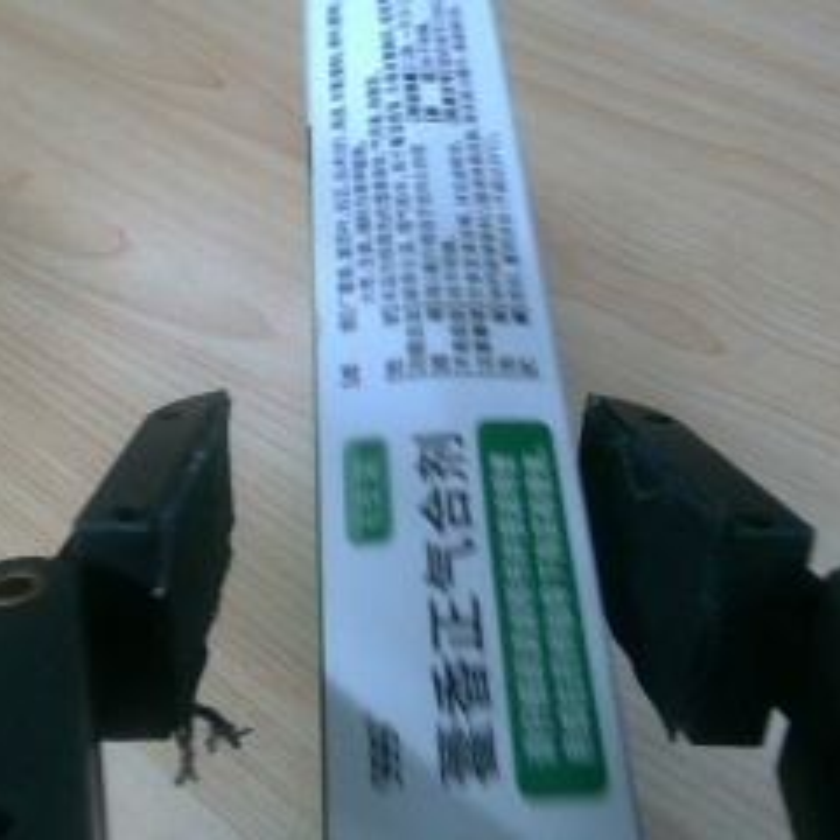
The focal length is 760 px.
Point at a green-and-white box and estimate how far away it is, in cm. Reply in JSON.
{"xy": [474, 750], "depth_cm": 6.7}
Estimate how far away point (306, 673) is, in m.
0.160
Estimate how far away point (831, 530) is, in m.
0.166
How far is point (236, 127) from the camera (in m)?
0.226
